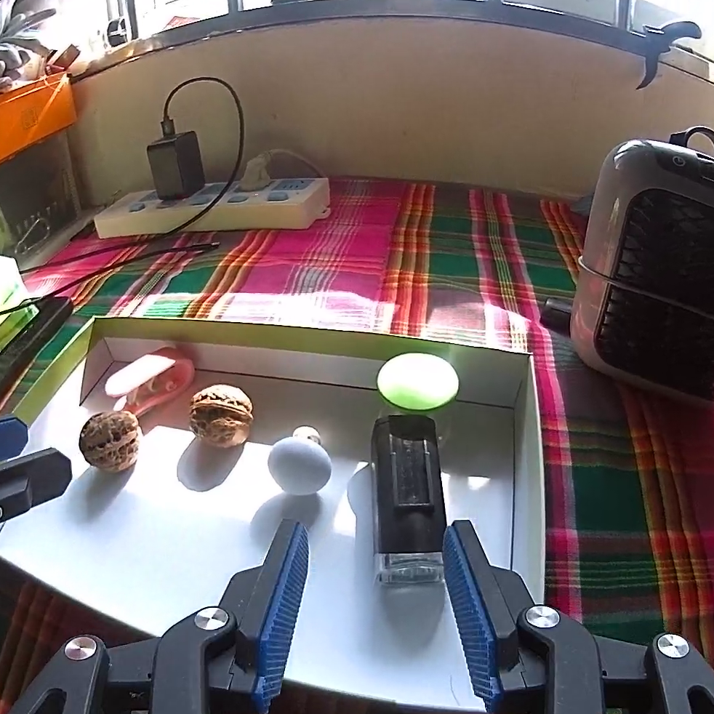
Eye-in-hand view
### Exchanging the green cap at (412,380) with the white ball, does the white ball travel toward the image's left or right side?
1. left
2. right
2. right

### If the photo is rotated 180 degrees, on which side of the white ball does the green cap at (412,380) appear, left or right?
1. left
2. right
1. left

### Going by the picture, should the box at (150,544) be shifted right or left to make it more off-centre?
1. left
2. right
1. left

